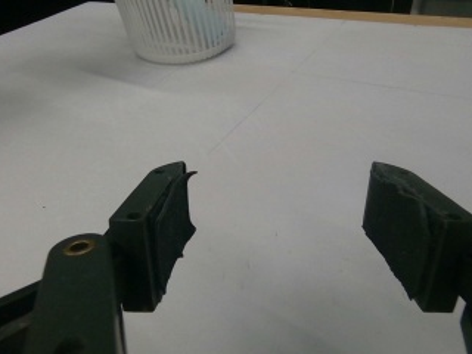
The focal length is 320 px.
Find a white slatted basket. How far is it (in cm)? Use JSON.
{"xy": [179, 30], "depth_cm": 31.2}
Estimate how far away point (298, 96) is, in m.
0.271
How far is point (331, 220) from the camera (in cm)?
17.4
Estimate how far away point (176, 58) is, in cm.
33.5
